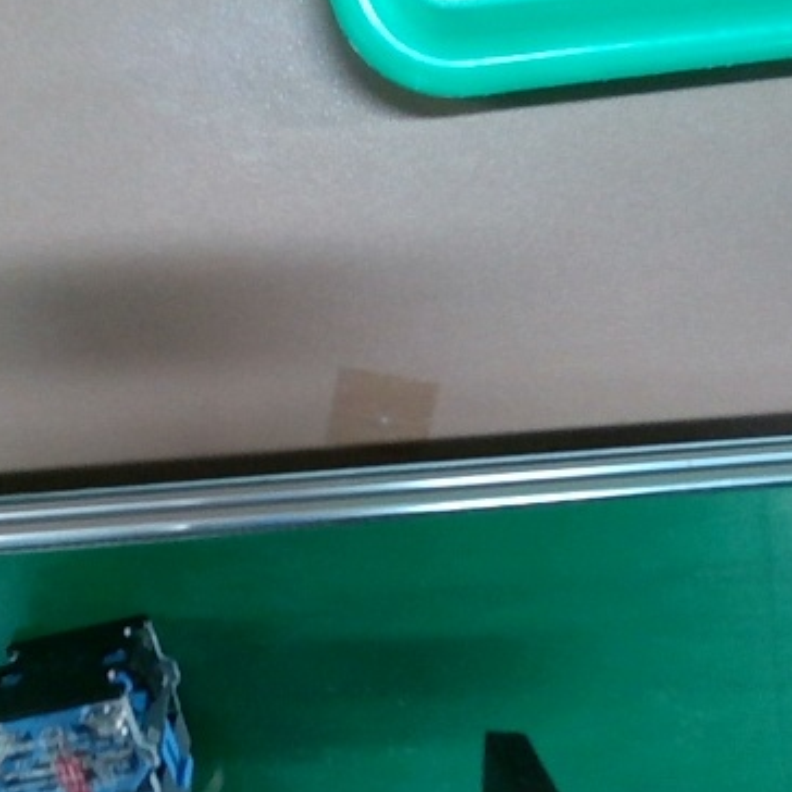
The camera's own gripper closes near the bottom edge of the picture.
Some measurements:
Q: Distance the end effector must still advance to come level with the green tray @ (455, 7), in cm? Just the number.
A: 5.9
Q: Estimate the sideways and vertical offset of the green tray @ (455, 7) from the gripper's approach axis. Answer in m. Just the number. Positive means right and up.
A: (0.050, 0.161)
